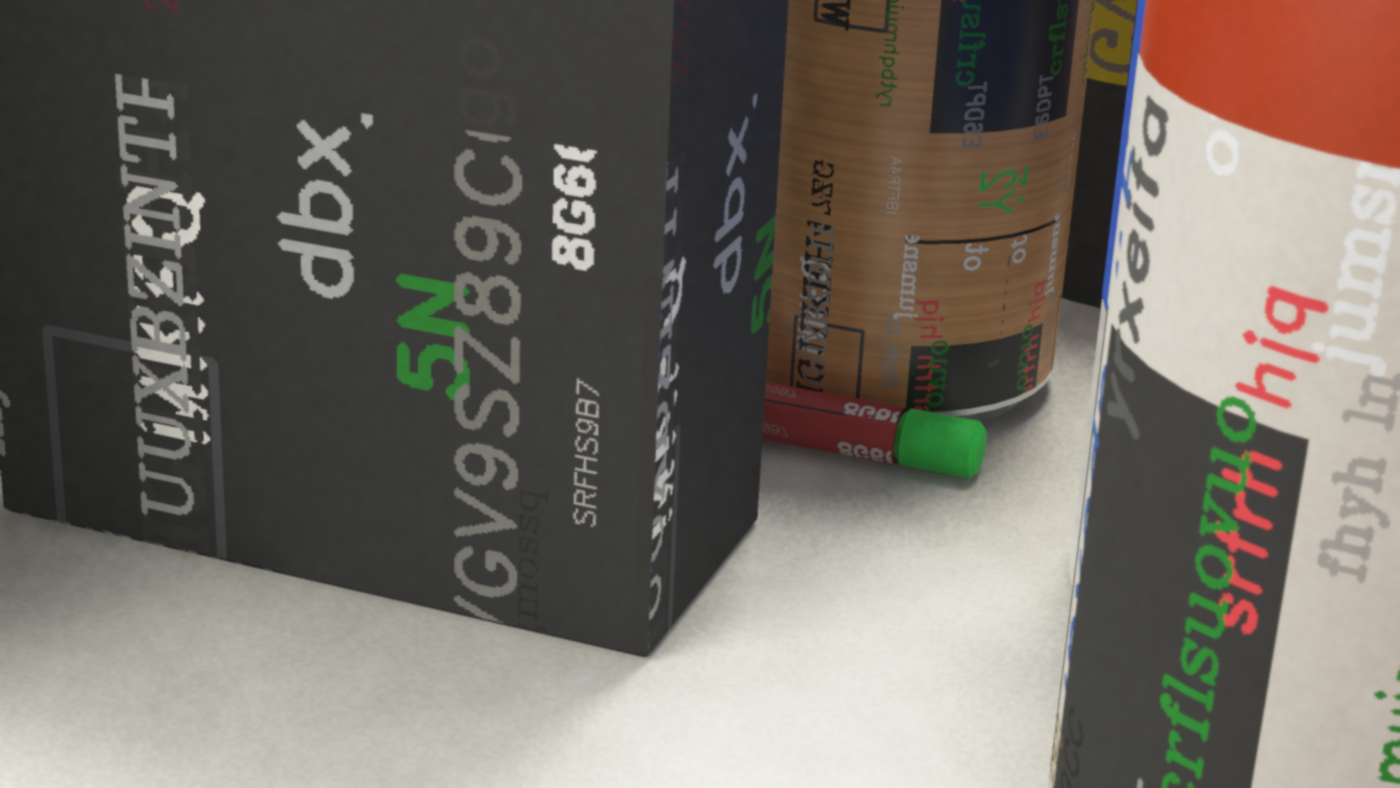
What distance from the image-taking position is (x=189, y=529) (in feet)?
1.00

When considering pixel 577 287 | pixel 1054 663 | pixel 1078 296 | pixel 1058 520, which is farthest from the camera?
pixel 1078 296

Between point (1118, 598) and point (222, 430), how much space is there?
13.2 centimetres

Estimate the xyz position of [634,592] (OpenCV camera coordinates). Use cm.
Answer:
(-0.8, 2.4, 28.4)

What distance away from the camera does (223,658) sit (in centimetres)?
28.3

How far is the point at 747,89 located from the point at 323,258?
0.06 meters

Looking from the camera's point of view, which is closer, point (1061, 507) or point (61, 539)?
point (61, 539)

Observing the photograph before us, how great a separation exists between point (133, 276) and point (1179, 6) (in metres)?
0.15

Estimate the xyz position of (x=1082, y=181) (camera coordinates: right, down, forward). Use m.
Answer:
(0.066, -0.036, 0.397)

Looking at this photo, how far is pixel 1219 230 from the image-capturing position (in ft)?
0.63

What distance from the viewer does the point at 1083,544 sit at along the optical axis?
0.22 metres

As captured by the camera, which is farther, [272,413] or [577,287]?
[272,413]

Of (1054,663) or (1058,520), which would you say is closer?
(1054,663)

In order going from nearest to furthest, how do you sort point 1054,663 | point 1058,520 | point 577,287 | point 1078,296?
point 577,287 → point 1054,663 → point 1058,520 → point 1078,296

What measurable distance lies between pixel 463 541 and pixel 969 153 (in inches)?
3.77

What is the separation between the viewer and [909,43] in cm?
32.4

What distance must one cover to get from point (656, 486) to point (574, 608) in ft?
0.07

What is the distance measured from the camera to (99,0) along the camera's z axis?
0.916 feet

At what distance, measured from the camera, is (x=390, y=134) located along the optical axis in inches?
10.70

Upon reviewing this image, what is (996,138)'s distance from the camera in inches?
13.06

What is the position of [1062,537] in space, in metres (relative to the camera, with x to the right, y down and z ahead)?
(0.050, 0.020, 0.323)

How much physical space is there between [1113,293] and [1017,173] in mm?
126

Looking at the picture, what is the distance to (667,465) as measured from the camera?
0.28 m
